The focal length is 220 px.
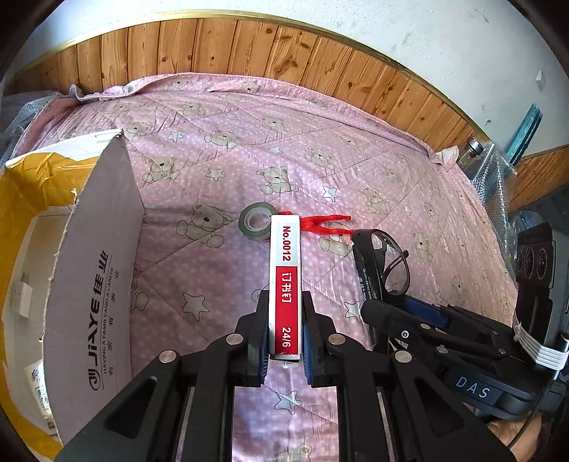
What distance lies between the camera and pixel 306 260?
264mm

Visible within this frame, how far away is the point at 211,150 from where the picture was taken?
0.317 meters

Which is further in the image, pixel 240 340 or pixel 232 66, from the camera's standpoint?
pixel 232 66

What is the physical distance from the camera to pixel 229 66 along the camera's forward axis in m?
0.385

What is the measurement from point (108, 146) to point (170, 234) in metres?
0.130

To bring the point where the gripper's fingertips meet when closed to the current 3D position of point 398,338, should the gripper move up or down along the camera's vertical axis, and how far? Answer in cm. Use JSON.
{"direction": "down", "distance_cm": 2.7}

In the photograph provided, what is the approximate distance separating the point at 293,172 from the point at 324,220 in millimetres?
97

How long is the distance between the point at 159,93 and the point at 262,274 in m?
0.496

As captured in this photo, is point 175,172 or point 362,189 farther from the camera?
point 362,189

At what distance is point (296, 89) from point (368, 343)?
0.551 meters

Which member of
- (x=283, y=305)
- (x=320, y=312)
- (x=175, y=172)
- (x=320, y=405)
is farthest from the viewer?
(x=175, y=172)

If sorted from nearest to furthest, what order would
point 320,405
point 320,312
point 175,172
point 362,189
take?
point 320,405 < point 320,312 < point 175,172 < point 362,189

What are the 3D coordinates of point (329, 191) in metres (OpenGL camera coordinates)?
(0.072, 0.080, -0.337)

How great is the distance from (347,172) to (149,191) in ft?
1.103

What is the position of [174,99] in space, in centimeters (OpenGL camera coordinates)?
(-24.7, 31.8, -36.8)

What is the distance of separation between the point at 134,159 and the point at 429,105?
2.525 ft

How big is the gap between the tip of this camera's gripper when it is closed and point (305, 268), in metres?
0.129

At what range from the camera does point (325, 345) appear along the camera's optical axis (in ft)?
0.256

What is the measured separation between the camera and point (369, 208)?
1.129ft

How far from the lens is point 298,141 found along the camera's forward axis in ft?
1.313

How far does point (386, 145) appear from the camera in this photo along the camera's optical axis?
522 millimetres

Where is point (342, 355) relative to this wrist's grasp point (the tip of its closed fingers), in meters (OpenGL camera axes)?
(0.022, -0.007, 0.060)

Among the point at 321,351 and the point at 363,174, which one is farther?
the point at 363,174

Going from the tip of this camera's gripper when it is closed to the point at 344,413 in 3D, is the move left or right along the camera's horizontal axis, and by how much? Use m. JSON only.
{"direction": "right", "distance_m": 0.018}

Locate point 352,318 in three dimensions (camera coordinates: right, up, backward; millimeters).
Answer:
(80, -92, -239)

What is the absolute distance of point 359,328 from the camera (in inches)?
9.19

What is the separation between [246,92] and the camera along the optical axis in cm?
43.4
